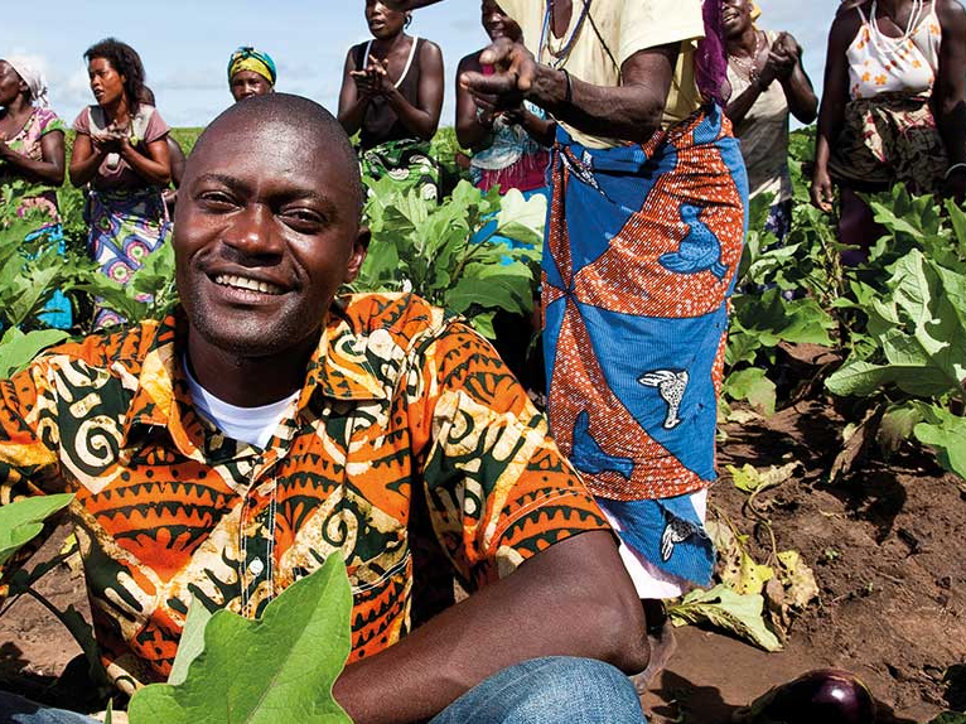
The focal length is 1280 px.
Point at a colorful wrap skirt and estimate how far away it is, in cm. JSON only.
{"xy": [642, 324], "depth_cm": 235.8}
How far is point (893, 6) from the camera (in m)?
4.116
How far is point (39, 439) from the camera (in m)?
1.628
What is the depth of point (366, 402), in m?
1.656
